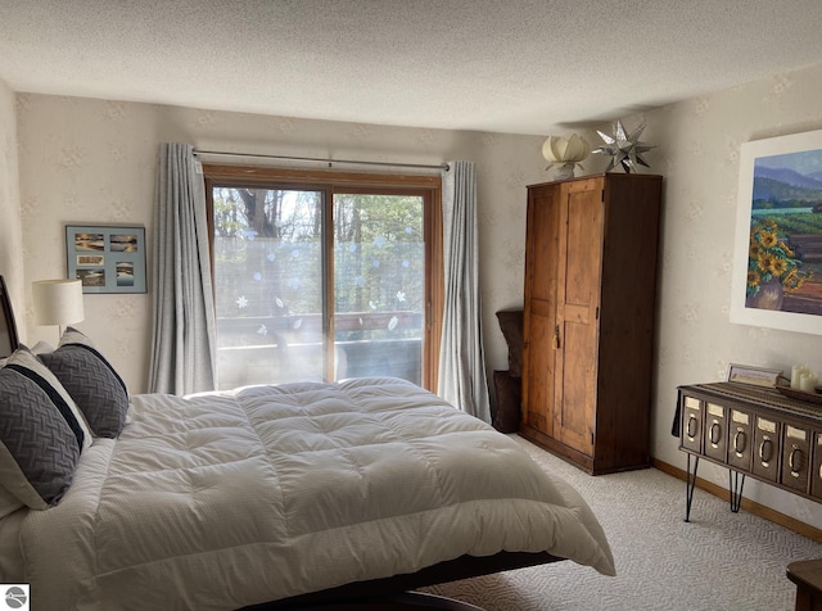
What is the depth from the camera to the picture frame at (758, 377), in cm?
341.4
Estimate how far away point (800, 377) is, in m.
3.11
